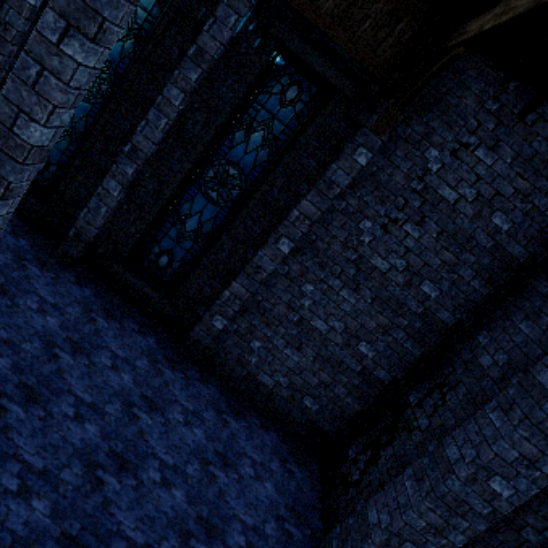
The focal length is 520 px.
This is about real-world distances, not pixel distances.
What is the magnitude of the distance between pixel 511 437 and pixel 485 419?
0.56m

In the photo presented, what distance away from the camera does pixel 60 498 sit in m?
5.50

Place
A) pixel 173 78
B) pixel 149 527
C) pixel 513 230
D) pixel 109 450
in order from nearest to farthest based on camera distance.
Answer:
pixel 149 527 → pixel 109 450 → pixel 173 78 → pixel 513 230

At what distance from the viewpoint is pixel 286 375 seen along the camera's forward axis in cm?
1013

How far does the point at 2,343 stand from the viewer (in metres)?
6.71

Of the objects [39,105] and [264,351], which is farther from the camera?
[264,351]

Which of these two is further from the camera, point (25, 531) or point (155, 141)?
point (155, 141)

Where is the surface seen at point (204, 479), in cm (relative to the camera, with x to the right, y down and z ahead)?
(-107, 308, 755)

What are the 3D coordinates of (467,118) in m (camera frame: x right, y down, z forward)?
(2.95, -2.41, 8.72)

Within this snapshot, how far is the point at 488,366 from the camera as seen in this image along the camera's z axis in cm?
842

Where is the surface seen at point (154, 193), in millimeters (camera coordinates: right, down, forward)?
(-2262, -1486, 9412)

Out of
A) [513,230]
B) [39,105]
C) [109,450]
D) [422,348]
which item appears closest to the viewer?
[39,105]

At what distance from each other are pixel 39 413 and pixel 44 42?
174 inches

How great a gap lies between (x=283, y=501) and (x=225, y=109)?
21.8ft

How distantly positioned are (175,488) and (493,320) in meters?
5.86

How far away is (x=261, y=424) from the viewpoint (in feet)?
32.8

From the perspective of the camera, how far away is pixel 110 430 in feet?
22.7

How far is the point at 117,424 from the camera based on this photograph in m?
7.12

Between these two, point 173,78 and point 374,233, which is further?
point 374,233

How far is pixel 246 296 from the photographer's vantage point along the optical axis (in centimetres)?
963

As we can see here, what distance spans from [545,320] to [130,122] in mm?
7373

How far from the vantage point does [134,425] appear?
7.36m

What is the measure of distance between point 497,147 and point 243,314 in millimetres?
5000
